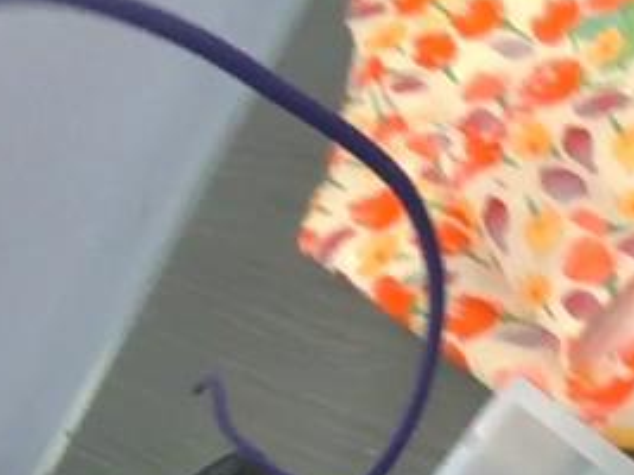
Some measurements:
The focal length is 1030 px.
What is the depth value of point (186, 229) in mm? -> 792 millimeters
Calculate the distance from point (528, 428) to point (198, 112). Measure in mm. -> 493 millimeters
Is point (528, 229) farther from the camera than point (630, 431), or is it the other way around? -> point (528, 229)
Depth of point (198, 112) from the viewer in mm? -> 859 millimeters
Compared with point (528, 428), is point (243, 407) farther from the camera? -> yep
